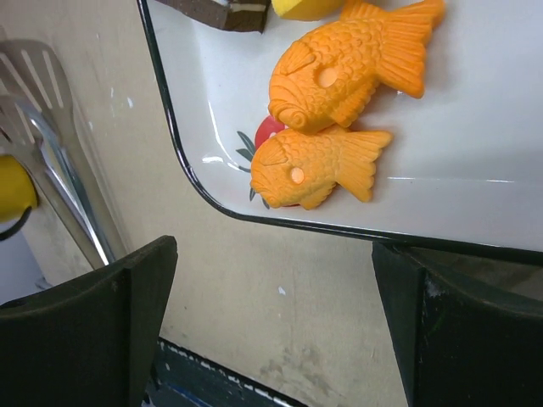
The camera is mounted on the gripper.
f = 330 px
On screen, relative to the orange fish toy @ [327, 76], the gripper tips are lower.
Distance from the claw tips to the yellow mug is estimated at 42.3cm.
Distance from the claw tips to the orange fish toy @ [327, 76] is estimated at 7.3cm.
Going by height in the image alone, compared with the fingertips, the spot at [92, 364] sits lower.
